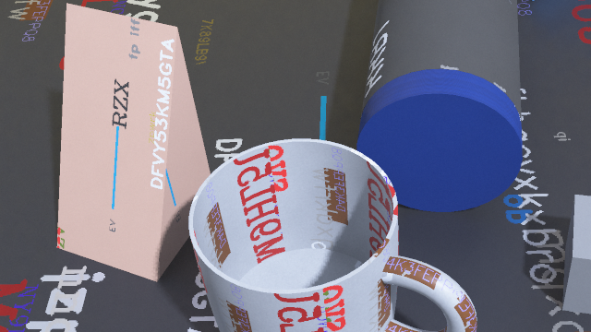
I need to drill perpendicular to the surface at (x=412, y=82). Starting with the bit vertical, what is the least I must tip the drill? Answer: 18 deg.
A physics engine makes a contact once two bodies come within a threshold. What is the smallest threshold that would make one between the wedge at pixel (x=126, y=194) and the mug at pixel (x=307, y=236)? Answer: 3.4 centimetres.
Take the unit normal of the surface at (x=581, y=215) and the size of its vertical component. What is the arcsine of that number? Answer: 90 deg.
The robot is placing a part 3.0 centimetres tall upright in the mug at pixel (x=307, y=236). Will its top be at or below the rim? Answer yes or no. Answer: Yes.
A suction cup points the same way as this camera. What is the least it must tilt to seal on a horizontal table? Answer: 46 deg.
